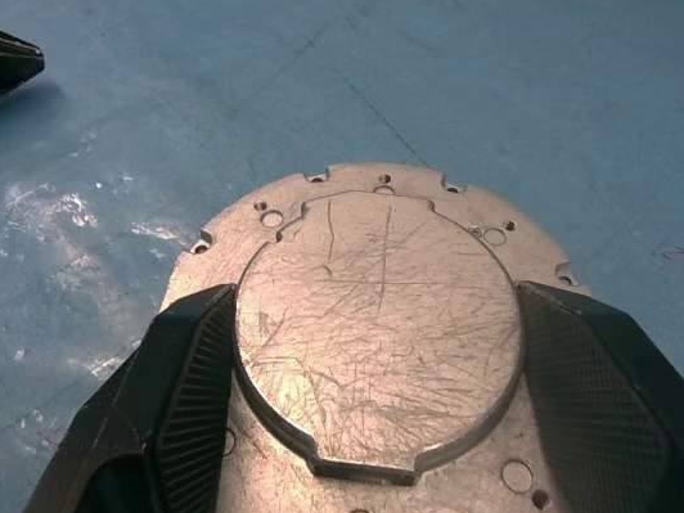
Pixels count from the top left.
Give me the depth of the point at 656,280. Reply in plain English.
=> Approximately 16.6cm.
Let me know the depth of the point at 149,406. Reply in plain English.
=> I'd estimate 6.4cm.
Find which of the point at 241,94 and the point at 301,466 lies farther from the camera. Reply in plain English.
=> Farther: the point at 241,94
